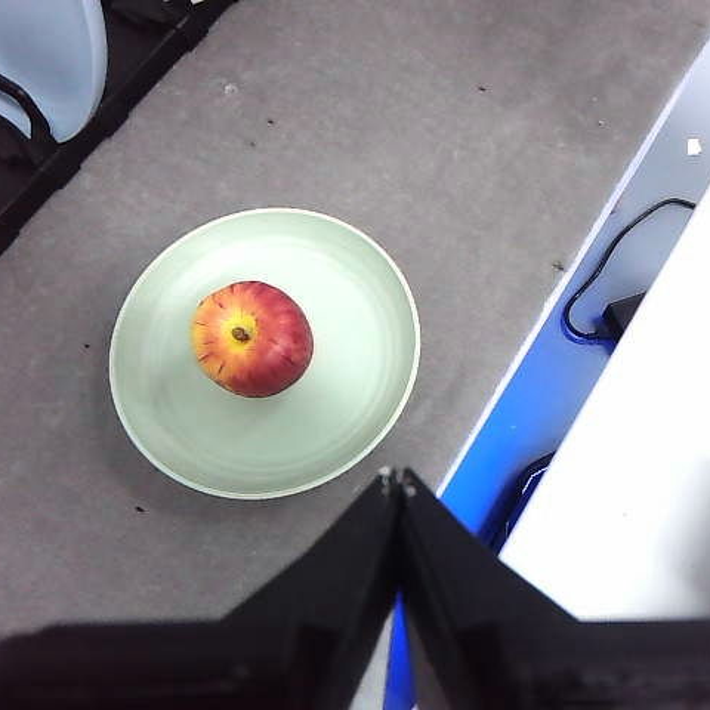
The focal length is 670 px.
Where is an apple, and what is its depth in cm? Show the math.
Position in the image: (253, 340)
Opposite edges: (199, 365), (303, 313)
Size in pixels = sqrt((303 - 199)^2 + (365 - 313)^2) = 116 px
Physical size ≈ 6.8 cm
Depth = focal length * physical size / size in pixels = 670 * 6.8 / 116 = 39.3 cm
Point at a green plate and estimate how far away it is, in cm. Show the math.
Position in the image: (227, 444)
Opposite edges: (110, 353), (419, 353)
Size in pixels = 419 - 110 = 309 px
Physical size ≈ 20.0 cm
Depth = focal length * physical size / size in pixels = 670 * 20.0 / 309 = 43.4 cm
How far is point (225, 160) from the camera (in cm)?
51.2
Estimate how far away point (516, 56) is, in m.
0.53
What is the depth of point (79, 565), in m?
0.41
